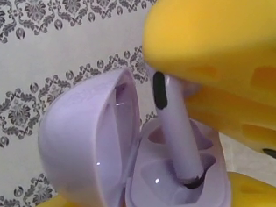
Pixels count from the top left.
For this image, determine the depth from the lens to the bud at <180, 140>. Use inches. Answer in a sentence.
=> The bud at <180, 140> is at a depth of 2.7 inches.
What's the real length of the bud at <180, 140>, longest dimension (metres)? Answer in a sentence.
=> The overall length of the bud at <180, 140> works out to 0.024 metres.
